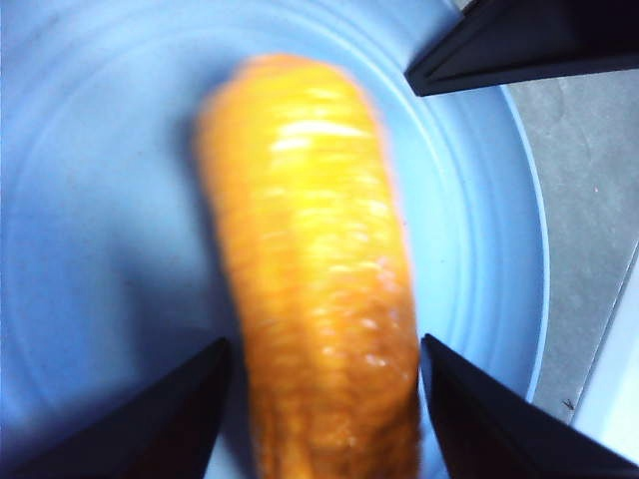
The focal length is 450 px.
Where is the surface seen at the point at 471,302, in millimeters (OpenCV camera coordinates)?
(61, 26, 191)

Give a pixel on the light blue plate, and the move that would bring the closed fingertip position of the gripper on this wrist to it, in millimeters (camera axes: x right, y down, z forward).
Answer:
(100, 200), offset (-68, -41, 11)

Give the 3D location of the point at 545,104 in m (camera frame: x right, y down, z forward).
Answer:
(0.155, -0.097, 0.324)

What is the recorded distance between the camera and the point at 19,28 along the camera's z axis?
0.396 feet

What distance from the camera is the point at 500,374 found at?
18.9 cm

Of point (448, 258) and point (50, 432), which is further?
point (448, 258)

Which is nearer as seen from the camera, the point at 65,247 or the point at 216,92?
the point at 65,247

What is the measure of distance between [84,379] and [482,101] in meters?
0.18

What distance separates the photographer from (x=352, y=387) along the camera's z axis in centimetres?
10.5

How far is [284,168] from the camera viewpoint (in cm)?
11.3

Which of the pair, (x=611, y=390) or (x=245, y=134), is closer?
(x=245, y=134)

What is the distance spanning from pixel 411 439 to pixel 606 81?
0.35 metres

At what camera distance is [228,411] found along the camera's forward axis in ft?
0.45

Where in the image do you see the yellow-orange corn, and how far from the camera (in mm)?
(310, 270), 109 mm

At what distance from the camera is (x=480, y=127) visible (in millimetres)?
195

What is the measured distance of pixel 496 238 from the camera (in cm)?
19.6

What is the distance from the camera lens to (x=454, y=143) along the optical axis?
0.631ft

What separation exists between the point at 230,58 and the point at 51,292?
92mm

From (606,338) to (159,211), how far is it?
29.4 centimetres
